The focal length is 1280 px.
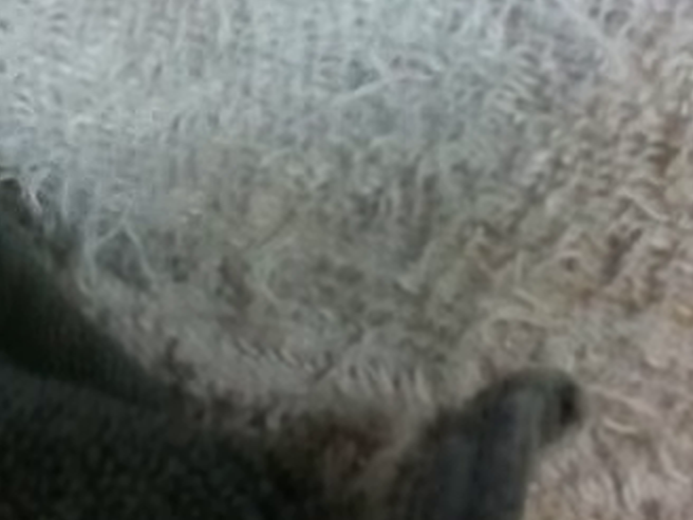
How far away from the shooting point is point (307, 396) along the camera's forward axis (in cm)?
14.1

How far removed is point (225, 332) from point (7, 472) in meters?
0.03

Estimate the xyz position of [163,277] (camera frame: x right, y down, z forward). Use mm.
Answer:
(-21, 2, 148)

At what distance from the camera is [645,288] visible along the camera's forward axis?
13.5 cm

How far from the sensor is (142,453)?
0.416ft

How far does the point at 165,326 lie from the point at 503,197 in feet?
0.14

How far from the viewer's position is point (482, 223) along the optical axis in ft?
0.45

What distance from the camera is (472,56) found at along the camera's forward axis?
13.1 centimetres

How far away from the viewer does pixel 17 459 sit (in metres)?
0.12

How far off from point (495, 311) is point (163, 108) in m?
0.04

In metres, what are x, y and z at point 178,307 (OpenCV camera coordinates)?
(-0.019, 0.005, 0.148)

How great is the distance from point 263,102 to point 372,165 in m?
0.01

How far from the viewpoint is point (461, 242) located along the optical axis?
0.453 ft

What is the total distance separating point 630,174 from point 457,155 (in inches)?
0.70

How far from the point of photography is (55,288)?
144 millimetres

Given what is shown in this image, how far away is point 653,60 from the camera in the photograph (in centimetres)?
12.7

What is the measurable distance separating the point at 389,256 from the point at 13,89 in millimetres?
47

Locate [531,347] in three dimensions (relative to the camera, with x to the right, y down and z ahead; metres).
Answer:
(0.020, 0.009, 0.139)
